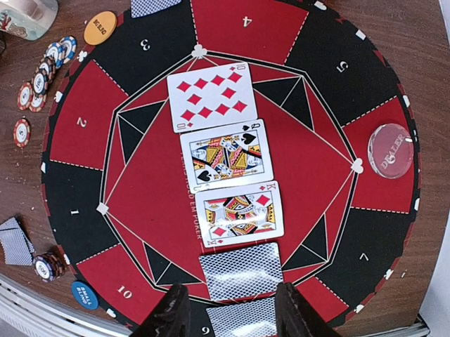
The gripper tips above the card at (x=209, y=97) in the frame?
no
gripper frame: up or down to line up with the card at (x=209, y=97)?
up
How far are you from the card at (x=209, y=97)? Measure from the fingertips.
18.9cm
